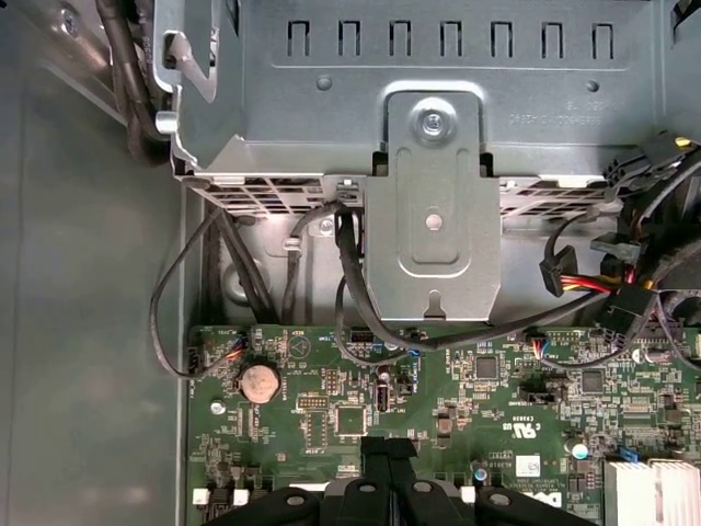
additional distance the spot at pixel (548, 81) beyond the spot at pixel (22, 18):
4.1 cm
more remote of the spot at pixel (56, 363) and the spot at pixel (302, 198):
the spot at pixel (302, 198)
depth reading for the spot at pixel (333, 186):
17.6 cm
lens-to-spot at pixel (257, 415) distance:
23.5 cm
